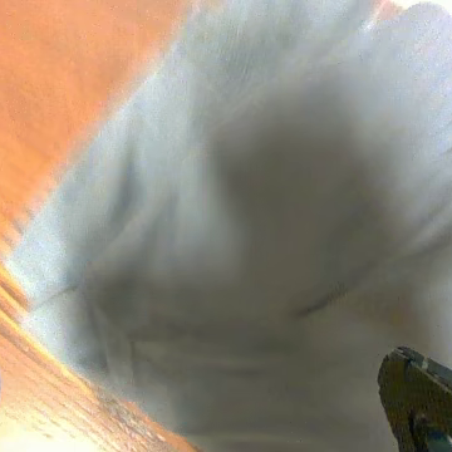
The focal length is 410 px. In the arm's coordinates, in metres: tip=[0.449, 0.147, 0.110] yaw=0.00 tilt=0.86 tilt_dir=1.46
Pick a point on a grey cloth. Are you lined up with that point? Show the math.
Grey cloth: at (314, 212)
Where the gripper would land if lowered vertically: (161, 382)
Error right in the image ≈ 0.067 m
Error up in the image ≈ 0.073 m
Image right, in the arm's axes = (cos(yaw), sin(yaw)) = (cos(0.00), sin(0.00)) = (1.000, 0.000)
Image up, in the arm's axes = (-sin(yaw), cos(yaw)) = (0.000, 1.000)
Move = error right · image right + error up · image up = 0.067 · (1.000, 0.000) + 0.073 · (0.000, 1.000) = (0.067, 0.073) m
Target = tip + move = (0.449, 0.147) + (0.067, 0.073) = (0.516, 0.220) m
Distance to move = √(0.067² + 0.073²) = 0.099 m
Lined up (within 0.02 m)? 0.099 ≥ 0.02, so no
